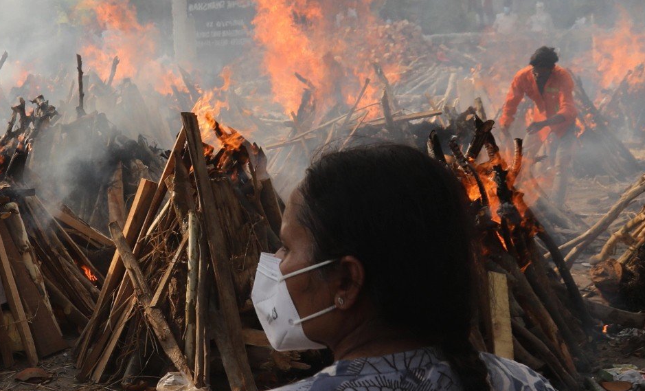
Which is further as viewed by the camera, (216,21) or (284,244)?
(216,21)

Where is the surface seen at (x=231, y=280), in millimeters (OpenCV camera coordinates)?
(-618, 575, 6036)

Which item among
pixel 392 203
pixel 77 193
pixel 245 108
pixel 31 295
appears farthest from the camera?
pixel 245 108

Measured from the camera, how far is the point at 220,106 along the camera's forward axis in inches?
771

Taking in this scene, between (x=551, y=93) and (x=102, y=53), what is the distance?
2239 centimetres

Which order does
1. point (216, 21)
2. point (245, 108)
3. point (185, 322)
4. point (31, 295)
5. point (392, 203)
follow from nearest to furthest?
point (392, 203) < point (185, 322) < point (31, 295) < point (245, 108) < point (216, 21)

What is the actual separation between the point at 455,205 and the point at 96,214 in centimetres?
953

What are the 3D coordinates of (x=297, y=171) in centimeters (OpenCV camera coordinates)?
(-34, -33, 1217)

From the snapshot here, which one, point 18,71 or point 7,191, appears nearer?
point 7,191

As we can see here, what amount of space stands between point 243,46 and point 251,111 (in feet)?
26.4

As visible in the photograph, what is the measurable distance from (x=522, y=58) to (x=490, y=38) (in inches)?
82.0

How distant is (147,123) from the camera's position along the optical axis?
15.7 m

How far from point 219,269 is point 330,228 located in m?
4.71

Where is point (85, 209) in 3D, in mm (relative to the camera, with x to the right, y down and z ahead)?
(-2779, 175, 10610)

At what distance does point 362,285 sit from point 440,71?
79.6ft

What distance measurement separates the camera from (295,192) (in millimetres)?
1405

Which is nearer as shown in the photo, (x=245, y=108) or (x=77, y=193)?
(x=77, y=193)

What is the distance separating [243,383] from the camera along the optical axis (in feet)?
19.0

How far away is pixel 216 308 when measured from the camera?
612 cm

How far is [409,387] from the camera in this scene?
127 cm

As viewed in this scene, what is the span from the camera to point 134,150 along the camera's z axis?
11.0 metres

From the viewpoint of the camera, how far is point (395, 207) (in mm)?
1296

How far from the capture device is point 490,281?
582 cm
